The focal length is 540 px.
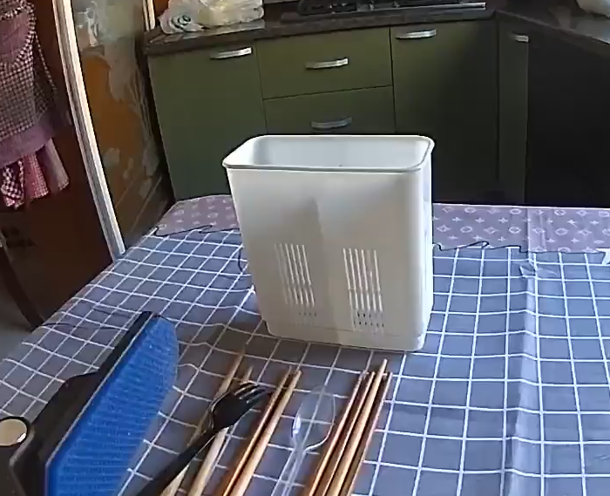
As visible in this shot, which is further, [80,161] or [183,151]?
[183,151]

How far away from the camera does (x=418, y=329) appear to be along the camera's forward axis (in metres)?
0.40

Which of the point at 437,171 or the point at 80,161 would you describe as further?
the point at 437,171

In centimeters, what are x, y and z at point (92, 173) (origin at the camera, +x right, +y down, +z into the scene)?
(-58.3, -18.5, 137.6)

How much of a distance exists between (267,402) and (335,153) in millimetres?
195

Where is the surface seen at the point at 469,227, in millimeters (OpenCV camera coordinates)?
(178, -21, 566)

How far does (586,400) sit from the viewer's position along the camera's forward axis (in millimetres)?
331

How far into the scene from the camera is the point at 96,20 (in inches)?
55.64

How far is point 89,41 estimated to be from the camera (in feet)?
4.50

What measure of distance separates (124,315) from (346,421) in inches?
10.21

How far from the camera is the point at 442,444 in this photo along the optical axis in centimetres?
33.0

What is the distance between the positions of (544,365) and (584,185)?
3.692 feet

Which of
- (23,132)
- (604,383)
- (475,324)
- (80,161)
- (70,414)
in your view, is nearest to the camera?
(70,414)

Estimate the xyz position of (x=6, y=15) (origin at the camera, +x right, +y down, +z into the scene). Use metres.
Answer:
(-0.786, -0.546, 1.122)

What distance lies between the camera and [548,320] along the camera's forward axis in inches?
16.28

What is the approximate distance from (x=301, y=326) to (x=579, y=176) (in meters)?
1.18

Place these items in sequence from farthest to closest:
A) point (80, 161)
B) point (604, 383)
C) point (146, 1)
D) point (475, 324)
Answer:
point (146, 1) > point (80, 161) > point (475, 324) > point (604, 383)

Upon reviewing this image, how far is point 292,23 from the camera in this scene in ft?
5.85

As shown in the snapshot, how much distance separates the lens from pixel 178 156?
198.3 cm

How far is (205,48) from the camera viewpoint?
1777 millimetres

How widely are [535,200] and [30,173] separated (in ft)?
5.23

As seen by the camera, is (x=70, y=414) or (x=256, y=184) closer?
(x=70, y=414)

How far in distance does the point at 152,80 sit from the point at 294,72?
518 millimetres
